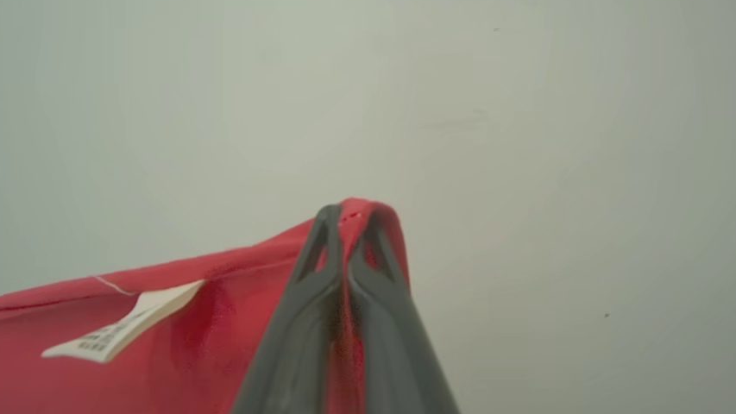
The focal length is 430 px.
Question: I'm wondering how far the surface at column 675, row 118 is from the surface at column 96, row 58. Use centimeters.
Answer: Measured point to point, the surface at column 96, row 58 and the surface at column 675, row 118 are 71.1 cm apart.

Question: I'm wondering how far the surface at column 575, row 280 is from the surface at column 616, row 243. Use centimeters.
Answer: Measured point to point, the surface at column 616, row 243 and the surface at column 575, row 280 are 6.1 cm apart.

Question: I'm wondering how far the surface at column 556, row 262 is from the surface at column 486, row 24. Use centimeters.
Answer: Measured point to point, the surface at column 486, row 24 and the surface at column 556, row 262 are 27.9 cm apart.

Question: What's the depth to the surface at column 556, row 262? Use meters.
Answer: In camera coordinates, the surface at column 556, row 262 has a depth of 0.490 m.

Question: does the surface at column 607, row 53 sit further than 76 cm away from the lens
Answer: No.

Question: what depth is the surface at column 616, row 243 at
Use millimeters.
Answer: From the lens, the surface at column 616, row 243 is about 472 mm away.

